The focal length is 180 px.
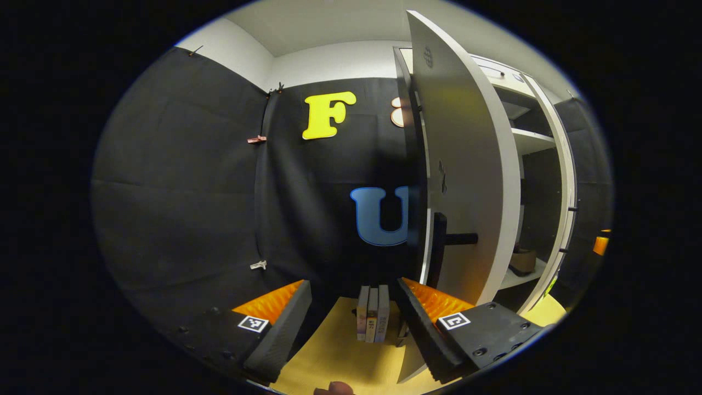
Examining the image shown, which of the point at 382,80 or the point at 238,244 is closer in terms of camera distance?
the point at 238,244

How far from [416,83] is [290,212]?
0.77m

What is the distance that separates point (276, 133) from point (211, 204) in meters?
0.52

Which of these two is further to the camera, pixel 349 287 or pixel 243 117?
pixel 349 287

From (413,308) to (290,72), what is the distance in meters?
1.36

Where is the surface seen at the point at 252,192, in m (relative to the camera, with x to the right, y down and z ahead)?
(-0.469, -0.039, 0.749)

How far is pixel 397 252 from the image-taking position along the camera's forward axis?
31.65 inches

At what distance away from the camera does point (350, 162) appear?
2.646 ft

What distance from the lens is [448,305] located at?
0.267ft

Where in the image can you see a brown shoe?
(522, 260)

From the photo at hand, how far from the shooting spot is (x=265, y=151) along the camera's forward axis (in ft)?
2.58

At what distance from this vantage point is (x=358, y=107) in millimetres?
795

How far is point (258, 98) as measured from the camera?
0.72m

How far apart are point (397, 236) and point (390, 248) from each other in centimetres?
7.6

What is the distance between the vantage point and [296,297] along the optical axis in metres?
0.11

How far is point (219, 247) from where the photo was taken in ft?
1.74

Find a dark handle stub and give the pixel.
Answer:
(457, 239)

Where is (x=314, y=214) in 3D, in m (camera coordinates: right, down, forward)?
(-0.170, 0.083, 0.819)
